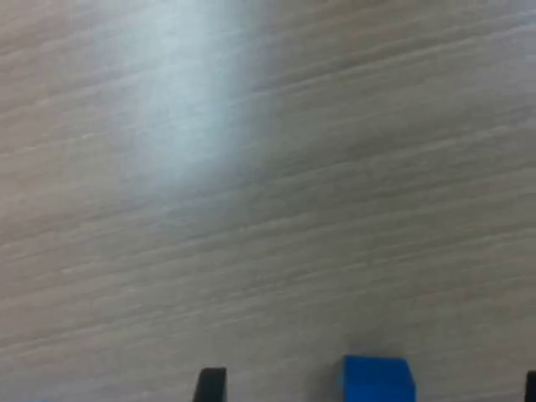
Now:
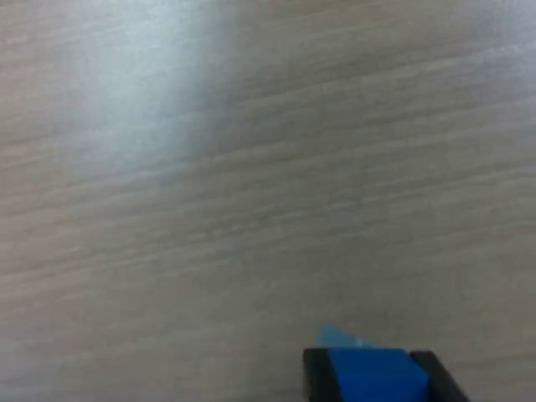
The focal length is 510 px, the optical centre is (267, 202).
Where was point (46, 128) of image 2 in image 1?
[112, 207]
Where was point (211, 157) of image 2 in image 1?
[245, 227]
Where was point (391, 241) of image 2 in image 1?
[401, 296]
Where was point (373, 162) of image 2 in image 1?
[383, 228]
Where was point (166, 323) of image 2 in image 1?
[212, 367]
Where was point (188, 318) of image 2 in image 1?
[230, 362]
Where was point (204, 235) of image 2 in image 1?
[242, 292]
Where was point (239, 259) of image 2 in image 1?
[271, 312]
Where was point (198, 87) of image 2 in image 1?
[234, 170]
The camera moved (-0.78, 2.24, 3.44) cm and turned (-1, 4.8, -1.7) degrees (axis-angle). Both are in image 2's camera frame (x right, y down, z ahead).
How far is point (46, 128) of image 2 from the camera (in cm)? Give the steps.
Same point in image 1: (112, 207)
Lens distortion: small
With the camera's turn undone = (112, 207) rotated by (1, -4.8, 1.7) degrees = (64, 193)
Parallax in y = 193 - 128 = 65 px
Pixels from centre = 193 - 202 = -9 px
Depth = (focal length * move down - pixels from centre * move ahead) / parallax = (510 * 2.24 - (-9) * 3.44) / 65 = (1142.4 - (-30.96)) / 65 = 1173.36 / 65 = 18.1 cm
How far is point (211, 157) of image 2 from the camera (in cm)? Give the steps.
Same point in image 1: (245, 227)
Lens distortion: small
With the camera's turn undone = (245, 227) rotated by (1, -4.8, 1.7) degrees = (201, 217)
Parallax in y = 217 - 157 = 60 px
Pixels from centre = 217 - 202 = 15 px
Depth = (focal length * move down - pixels from centre * move ahead) / parallax = (510 * 2.24 - 15 * 3.44) / 60 = (1142.4 - 51.6) / 60 = 1090.8 / 60 = 18.2 cm
